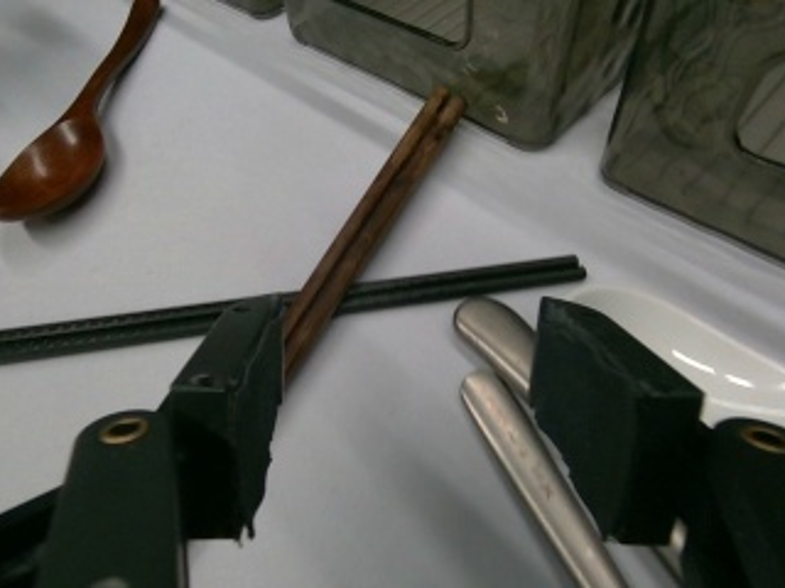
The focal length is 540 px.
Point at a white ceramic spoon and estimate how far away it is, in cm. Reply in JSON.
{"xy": [754, 388], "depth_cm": 12.7}
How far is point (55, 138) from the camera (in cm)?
22.4
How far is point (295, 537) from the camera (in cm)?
13.4
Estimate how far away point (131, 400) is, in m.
0.16
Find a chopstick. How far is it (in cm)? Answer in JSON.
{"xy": [418, 148], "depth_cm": 19.7}
